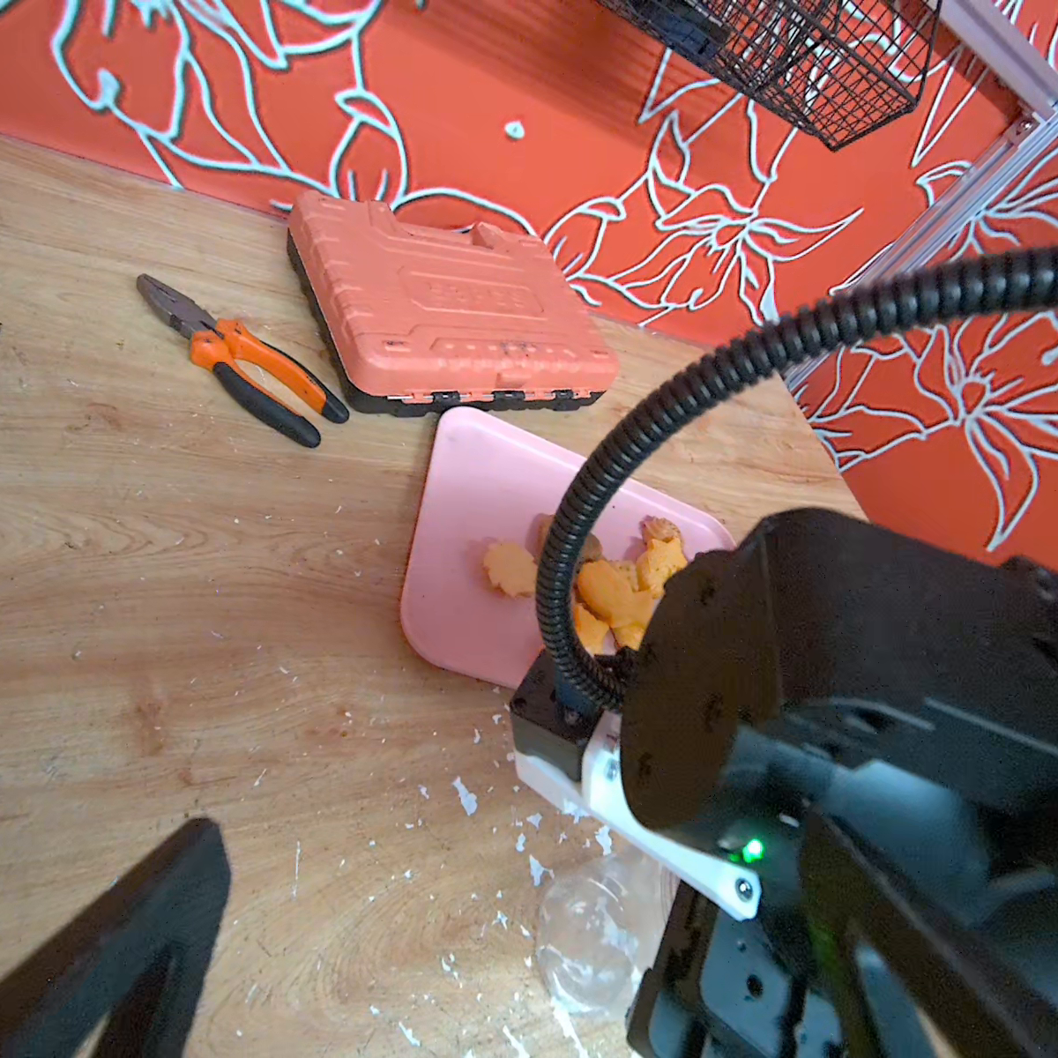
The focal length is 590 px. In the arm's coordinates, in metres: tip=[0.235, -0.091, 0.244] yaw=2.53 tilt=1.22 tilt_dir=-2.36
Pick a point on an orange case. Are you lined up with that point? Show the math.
Orange case: pixel (453, 314)
Where the gripper would land, going straight down: (268, 977)
Gap right in the picture: about 0.031 m
Gap up in the picture: about 0.403 m
Picture right, in the arm's axes = (cos(yaw), sin(yaw)) = (cos(2.53), sin(2.53)) = (-0.819, 0.574)
Picture up, in the arm's axes = (-sin(yaw), cos(yaw)) = (-0.574, -0.819)
Move = gap right * picture right + gap up * picture up = 0.031 * (-0.819, 0.574) + 0.403 * (-0.574, -0.819) = (-0.257, -0.312) m
New position = tip + move = (0.235, -0.091) + (-0.257, -0.312) = (-0.022, -0.403) m
Distance to move = sqrt((-0.257)^2 + (-0.312)^2) = 0.404 m
Lined up (within 0.02 m)? 0.404 >= 0.02, so no
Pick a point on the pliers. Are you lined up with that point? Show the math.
Pliers: pixel (224, 343)
Where the gripper would land, going straight down: (268, 977)
Gap right in the picture: about -0.117 m
Gap up in the picture: about 0.323 m
Picture right, in the arm's axes = (cos(yaw), sin(yaw)) = (cos(2.53), sin(2.53)) = (-0.819, 0.574)
Picture up, in the arm's axes = (-sin(yaw), cos(yaw)) = (-0.574, -0.819)
Move = gap right * picture right + gap up * picture up = -0.117 * (-0.819, 0.574) + 0.323 * (-0.574, -0.819) = (-0.090, -0.332) m
New position = tip + move = (0.235, -0.091) + (-0.090, -0.332) = (0.145, -0.423) m
Distance to move = sqrt((-0.090)^2 + (-0.332)^2) = 0.344 m
Lined up (within 0.02 m)? 0.344 >= 0.02, so no
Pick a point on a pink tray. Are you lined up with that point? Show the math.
Pink tray: pixel (500, 475)
Where the gripper would land, going straight down: (268, 977)
Gap right in the picture: about 0.102 m
Gap up in the picture: about 0.313 m
Picture right, in the arm's axes = (cos(yaw), sin(yaw)) = (cos(2.53), sin(2.53)) = (-0.819, 0.574)
Picture up, in the arm's axes = (-sin(yaw), cos(yaw)) = (-0.574, -0.819)
Move = gap right * picture right + gap up * picture up = 0.102 * (-0.819, 0.574) + 0.313 * (-0.574, -0.819) = (-0.263, -0.198) m
New position = tip + move = (0.235, -0.091) + (-0.263, -0.198) = (-0.028, -0.289) m
Distance to move = sqrt((-0.263)^2 + (-0.198)^2) = 0.329 m
Lined up (within 0.02 m)? 0.329 >= 0.02, so no
